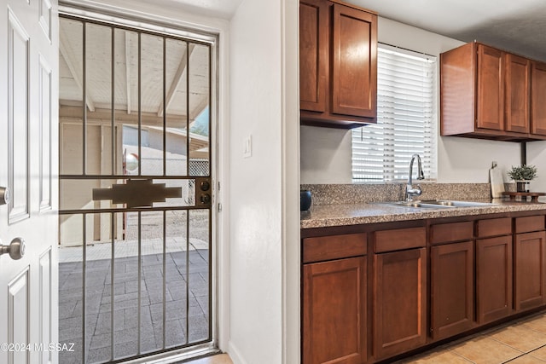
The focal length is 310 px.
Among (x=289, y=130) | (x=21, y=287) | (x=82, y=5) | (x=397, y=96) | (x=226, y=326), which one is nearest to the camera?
(x=21, y=287)

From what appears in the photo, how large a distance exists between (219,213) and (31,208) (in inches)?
45.3

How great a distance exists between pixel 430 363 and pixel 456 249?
2.37 feet

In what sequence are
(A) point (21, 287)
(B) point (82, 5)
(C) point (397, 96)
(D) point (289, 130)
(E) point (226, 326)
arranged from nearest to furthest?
(A) point (21, 287) < (D) point (289, 130) < (B) point (82, 5) < (E) point (226, 326) < (C) point (397, 96)

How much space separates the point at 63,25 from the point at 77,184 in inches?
36.6

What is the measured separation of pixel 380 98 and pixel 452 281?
1497mm

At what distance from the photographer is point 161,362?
6.39 ft

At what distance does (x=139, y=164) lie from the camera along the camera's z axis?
6.50ft

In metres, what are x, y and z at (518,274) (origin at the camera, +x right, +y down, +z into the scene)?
(1.85, 0.70, 2.36)

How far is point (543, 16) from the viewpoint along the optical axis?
2.54 metres

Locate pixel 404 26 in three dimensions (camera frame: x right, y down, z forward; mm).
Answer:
(1127, -1328, 2672)

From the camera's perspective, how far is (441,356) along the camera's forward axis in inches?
77.9

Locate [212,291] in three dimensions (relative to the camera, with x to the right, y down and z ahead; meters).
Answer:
(-0.42, 0.76, 2.16)

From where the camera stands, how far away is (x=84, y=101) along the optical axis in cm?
185

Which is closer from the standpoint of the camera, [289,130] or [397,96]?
[289,130]

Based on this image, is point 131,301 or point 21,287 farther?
point 131,301

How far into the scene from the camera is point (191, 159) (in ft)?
6.97

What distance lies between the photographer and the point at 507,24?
8.78ft

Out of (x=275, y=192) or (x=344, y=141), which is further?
(x=344, y=141)

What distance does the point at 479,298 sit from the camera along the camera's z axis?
2.15 metres

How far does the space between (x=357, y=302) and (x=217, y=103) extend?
1.53 metres

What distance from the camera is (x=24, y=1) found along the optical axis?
1.03 m

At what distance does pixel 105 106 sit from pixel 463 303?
263cm
